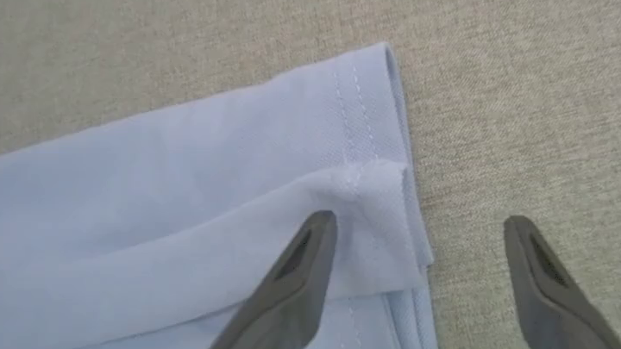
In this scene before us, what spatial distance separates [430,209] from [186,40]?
0.122m

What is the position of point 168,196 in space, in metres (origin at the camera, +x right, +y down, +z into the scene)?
(-0.047, 0.008, 0.158)

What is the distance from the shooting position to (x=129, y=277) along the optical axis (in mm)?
157

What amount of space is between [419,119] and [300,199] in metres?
0.046

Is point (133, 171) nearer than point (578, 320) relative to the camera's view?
No

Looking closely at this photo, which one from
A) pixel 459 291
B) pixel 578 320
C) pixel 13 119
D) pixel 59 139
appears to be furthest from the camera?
pixel 13 119

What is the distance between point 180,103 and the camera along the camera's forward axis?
17.6 centimetres

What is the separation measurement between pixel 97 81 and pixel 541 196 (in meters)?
0.182

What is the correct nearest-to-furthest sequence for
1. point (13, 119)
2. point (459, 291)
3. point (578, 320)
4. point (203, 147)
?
point (578, 320)
point (459, 291)
point (203, 147)
point (13, 119)

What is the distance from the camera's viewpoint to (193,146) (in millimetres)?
157

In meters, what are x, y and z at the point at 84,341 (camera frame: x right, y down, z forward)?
(-0.076, 0.058, 0.161)

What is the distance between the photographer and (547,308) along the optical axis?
71 millimetres

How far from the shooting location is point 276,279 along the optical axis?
0.087 m

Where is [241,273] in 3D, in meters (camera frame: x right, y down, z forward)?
(-0.020, 0.031, 0.138)

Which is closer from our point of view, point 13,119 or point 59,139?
point 59,139

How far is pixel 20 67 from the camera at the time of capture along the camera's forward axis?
0.224 m

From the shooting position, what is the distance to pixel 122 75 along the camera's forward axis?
194 millimetres

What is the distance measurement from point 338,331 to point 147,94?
0.395 feet

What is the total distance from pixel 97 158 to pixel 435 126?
0.122 m

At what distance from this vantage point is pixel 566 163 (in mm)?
115

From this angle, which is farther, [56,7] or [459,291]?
[56,7]

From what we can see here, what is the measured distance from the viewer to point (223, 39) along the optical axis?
0.178 m

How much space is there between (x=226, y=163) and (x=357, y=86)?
51 millimetres
